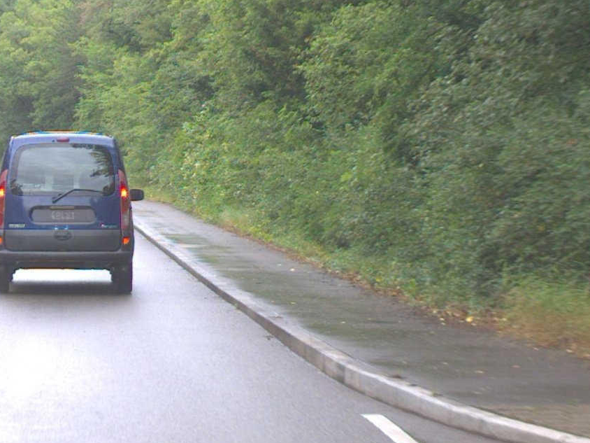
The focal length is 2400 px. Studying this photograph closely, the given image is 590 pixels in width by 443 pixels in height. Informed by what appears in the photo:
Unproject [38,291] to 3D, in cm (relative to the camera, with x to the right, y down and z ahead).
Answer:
(-293, 79, 2731)

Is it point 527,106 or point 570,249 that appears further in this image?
point 527,106

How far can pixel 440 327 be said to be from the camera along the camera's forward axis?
2006 centimetres

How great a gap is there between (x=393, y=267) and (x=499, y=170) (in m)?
6.73

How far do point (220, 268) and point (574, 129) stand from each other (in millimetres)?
10766

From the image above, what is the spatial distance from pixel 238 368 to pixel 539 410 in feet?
13.6

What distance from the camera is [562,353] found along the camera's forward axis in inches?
688

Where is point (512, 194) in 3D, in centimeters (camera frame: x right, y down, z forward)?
(213, -26, 2364)

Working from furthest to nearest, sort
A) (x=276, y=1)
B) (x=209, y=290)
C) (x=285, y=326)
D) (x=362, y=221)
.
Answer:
(x=276, y=1) → (x=362, y=221) → (x=209, y=290) → (x=285, y=326)

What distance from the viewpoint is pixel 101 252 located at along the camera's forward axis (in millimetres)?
26219

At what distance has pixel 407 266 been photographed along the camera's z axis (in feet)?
95.4

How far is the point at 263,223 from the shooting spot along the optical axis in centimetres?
4854

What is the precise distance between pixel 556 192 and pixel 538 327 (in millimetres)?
1240

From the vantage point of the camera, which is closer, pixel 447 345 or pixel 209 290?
pixel 447 345

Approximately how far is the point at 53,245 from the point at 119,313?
9.76 ft

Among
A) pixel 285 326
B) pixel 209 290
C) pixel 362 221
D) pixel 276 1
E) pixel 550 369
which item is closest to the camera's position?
pixel 550 369

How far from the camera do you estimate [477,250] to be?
23330 mm

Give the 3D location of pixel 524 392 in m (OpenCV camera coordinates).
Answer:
(1.39, 1.03, 14.69)

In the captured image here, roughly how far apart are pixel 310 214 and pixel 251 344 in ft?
70.9

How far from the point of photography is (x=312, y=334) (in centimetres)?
1908

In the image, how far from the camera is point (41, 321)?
22.3 m

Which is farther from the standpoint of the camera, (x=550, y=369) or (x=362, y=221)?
(x=362, y=221)

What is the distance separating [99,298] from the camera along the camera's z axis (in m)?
26.1
